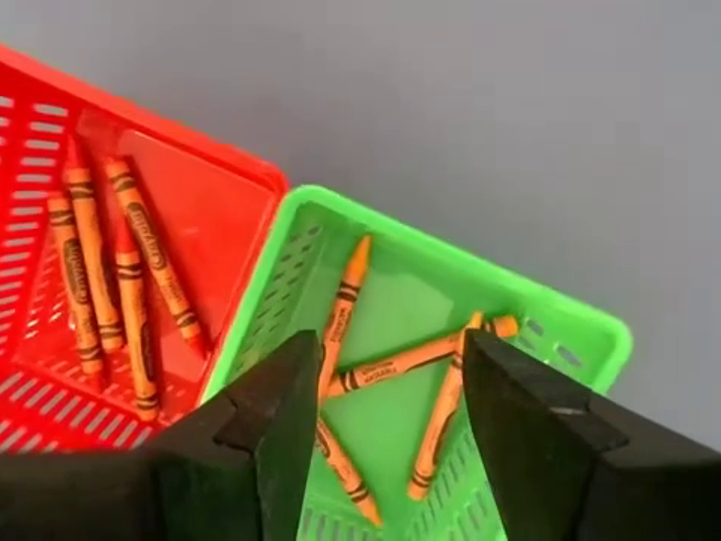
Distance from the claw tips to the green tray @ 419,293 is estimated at 93 mm.
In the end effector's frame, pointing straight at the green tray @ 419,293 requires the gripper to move down.
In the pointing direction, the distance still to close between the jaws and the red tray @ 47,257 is 104 mm.
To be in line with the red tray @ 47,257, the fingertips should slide 143 mm to the left.
